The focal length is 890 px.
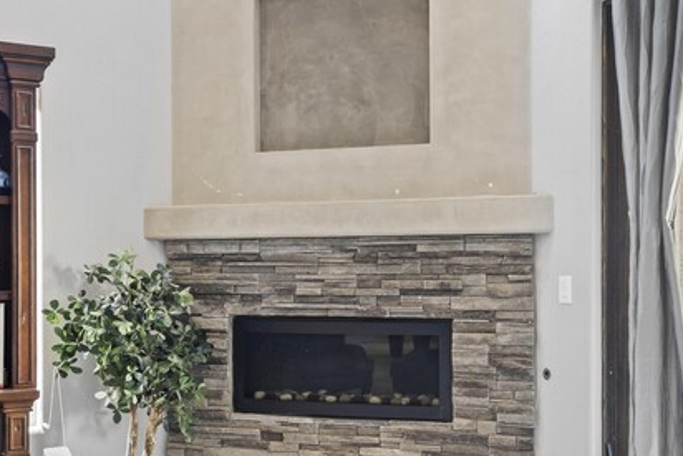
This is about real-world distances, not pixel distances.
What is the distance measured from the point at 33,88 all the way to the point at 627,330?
260 centimetres

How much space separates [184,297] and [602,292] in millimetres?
1835

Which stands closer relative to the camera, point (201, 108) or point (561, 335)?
point (561, 335)

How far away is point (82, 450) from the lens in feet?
13.8

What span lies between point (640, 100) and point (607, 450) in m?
1.41

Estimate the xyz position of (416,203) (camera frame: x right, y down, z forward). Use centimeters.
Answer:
(34, -11, 398)

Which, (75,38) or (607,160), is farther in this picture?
(75,38)

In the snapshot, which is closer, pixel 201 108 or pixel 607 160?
pixel 607 160

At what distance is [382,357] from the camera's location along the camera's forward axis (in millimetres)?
4224

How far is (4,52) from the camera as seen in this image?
3560 mm

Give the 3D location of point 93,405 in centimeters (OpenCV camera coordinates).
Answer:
(-119, 85, 425)

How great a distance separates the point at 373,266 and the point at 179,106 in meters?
1.29

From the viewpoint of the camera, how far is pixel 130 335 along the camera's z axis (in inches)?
153

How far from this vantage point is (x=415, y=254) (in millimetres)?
4052

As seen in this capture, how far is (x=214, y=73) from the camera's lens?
4.41 m

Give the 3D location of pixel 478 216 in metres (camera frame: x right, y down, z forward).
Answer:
(0.60, -0.05, 3.90)

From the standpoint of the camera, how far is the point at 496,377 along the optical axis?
3.93m

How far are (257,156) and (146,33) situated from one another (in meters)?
0.85

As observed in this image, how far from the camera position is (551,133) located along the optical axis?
12.5 feet

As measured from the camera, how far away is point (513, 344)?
390 cm

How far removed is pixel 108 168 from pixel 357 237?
127 cm
